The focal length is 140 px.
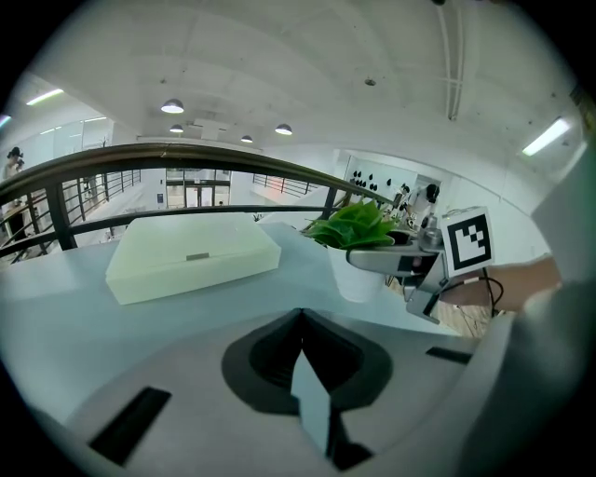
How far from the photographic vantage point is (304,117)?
4.04 meters

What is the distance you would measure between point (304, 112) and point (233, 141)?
3.45 meters

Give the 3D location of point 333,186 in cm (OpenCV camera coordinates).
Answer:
(25.0, -37.5, 93.7)

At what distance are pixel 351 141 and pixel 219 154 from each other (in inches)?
165.93

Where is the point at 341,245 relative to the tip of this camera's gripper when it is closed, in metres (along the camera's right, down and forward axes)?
(0.053, -0.045, 0.083)

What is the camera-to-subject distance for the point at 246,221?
389 millimetres

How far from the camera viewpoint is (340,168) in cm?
486.4

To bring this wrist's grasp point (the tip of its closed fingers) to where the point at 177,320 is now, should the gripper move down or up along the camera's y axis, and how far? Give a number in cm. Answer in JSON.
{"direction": "down", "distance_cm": 6.7}

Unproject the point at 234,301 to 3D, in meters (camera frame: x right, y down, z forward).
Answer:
(-0.112, 0.107, 0.220)

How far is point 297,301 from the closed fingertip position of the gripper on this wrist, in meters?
0.16

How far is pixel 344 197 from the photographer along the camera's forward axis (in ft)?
12.64

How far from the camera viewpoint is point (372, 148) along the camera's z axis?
3.02 metres

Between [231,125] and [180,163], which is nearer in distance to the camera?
[180,163]

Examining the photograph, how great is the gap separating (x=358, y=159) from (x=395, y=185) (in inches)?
69.37

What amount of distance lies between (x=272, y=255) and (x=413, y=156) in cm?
392.7

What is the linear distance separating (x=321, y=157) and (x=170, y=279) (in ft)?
17.00

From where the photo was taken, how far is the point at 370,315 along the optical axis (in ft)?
0.81

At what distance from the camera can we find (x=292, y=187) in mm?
5461

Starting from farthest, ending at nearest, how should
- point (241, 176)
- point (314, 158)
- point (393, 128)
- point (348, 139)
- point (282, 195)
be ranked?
point (241, 176)
point (282, 195)
point (314, 158)
point (348, 139)
point (393, 128)

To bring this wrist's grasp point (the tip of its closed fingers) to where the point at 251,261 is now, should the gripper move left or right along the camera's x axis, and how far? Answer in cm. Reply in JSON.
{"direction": "left", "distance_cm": 10.2}

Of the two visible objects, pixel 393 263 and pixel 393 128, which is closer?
pixel 393 263

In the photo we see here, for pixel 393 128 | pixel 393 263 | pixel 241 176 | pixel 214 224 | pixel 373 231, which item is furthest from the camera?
pixel 241 176

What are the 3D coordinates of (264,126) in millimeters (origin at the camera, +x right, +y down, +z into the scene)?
(-1546, -5113, 5183)

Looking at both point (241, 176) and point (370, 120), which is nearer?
point (370, 120)

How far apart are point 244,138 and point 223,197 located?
3384 mm

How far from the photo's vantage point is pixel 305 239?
1.704 ft

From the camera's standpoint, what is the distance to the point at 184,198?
559.6 centimetres
